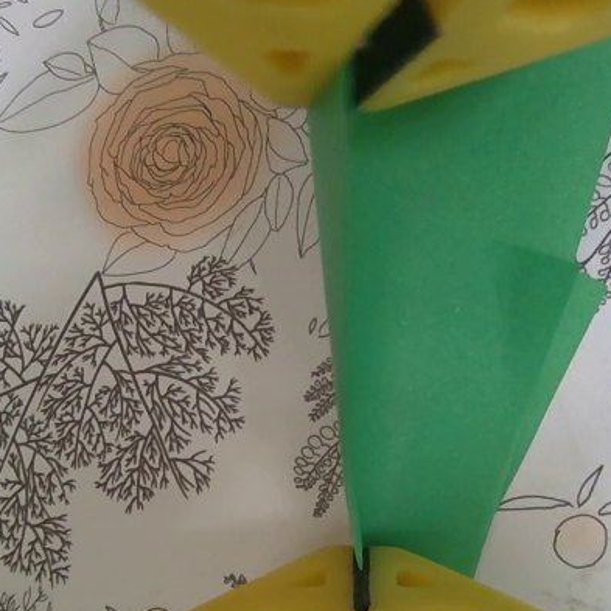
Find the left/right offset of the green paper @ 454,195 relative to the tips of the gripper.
Right 1.6 centimeters.

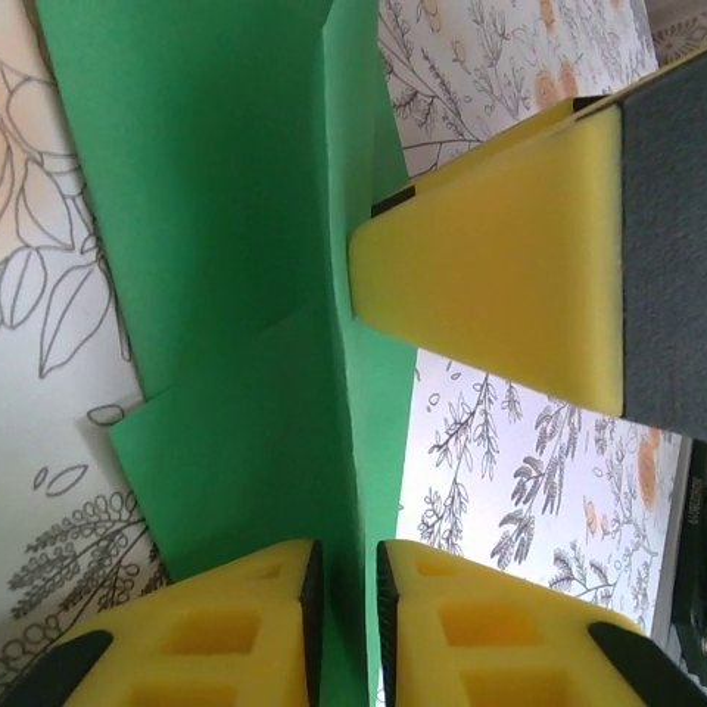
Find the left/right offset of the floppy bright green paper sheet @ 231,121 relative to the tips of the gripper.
Left 2.0 centimeters.

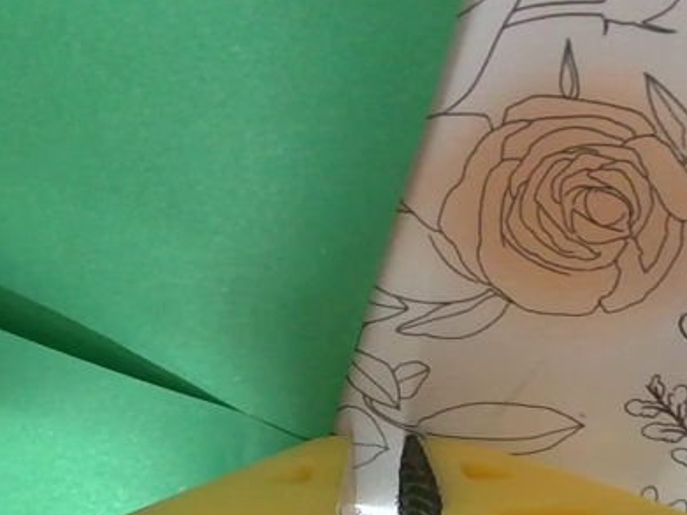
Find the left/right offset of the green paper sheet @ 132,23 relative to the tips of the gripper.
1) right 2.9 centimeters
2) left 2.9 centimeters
2)

